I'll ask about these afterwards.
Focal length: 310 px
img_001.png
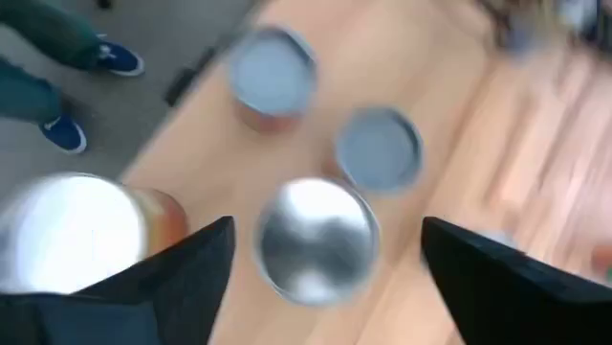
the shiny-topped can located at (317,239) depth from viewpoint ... 0.17m
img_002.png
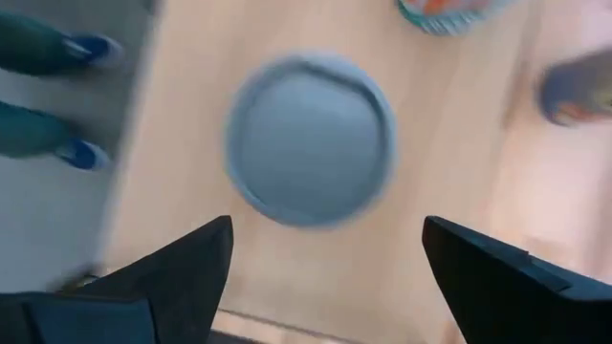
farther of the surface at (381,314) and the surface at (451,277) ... The surface at (381,314)
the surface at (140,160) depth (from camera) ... 0.31m
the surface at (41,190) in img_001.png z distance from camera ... 0.14m
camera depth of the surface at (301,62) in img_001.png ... 0.22m
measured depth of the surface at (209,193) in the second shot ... 0.32m
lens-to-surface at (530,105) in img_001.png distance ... 0.48m
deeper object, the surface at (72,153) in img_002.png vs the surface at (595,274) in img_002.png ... The surface at (72,153) in img_002.png
